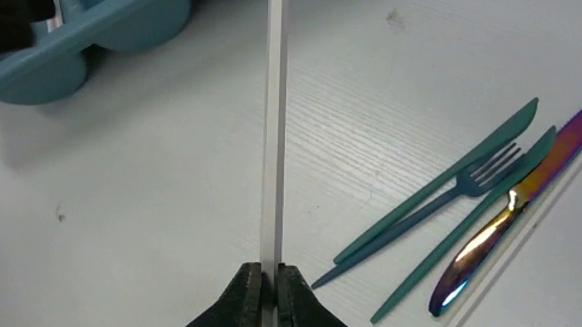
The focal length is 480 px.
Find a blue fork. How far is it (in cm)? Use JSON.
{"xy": [474, 180], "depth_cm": 33.9}
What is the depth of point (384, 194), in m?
0.359
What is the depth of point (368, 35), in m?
0.397
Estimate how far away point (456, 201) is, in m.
0.341
